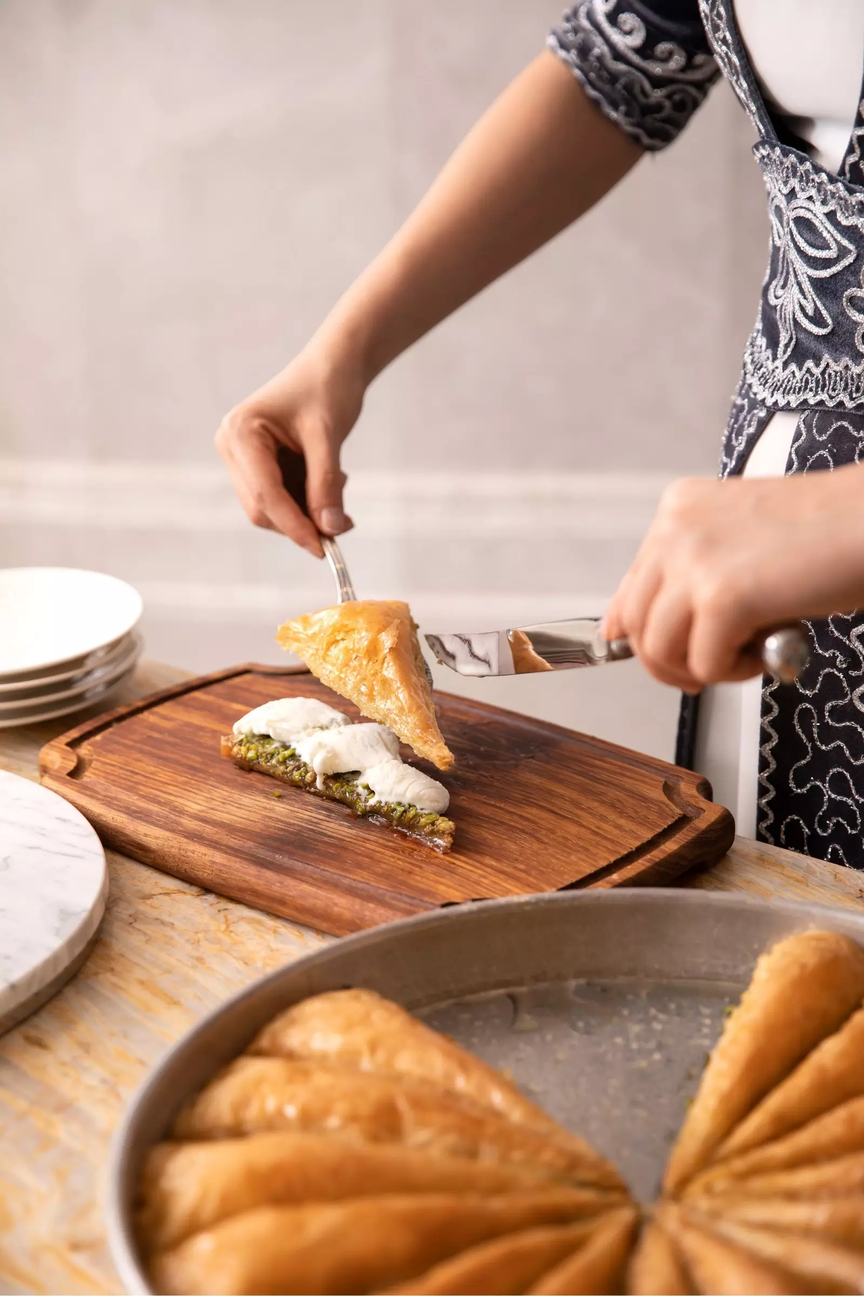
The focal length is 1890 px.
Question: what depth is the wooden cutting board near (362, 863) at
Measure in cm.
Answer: 97.1 cm

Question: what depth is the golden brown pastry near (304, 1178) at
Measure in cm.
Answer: 70.1 cm

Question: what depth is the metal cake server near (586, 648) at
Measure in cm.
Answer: 95.3 cm

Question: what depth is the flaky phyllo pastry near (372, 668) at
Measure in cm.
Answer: 110.4 cm

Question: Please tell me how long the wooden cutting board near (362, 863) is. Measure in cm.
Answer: 37.0 cm

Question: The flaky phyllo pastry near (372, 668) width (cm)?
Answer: 5.9 cm

